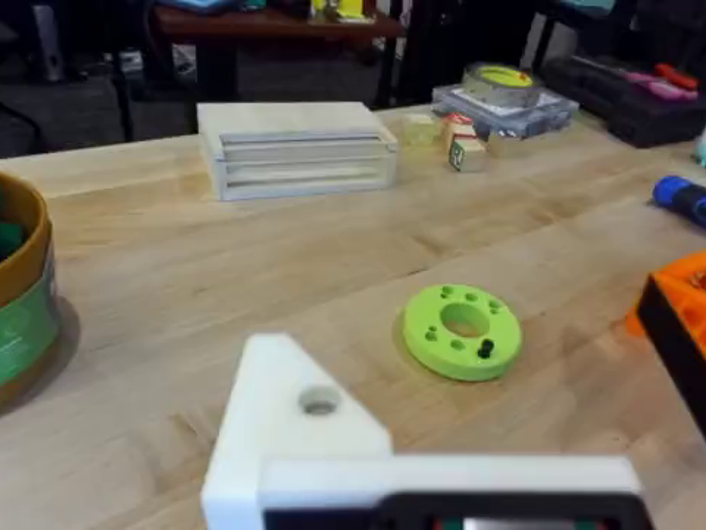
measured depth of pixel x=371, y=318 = 413 millimeters.
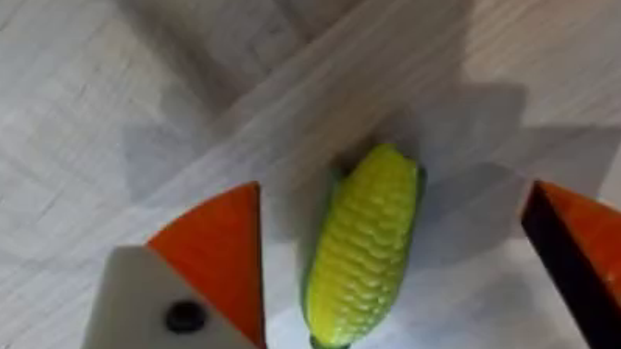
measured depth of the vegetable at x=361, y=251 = 199 millimeters.
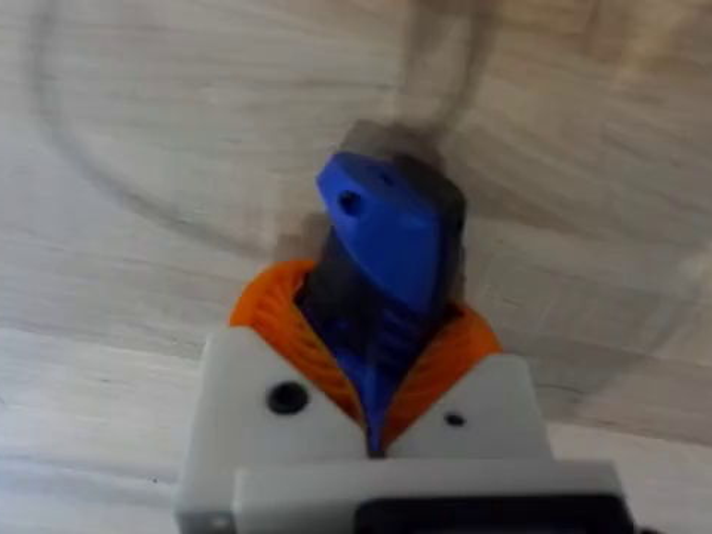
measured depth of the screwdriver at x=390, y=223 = 161 millimeters.
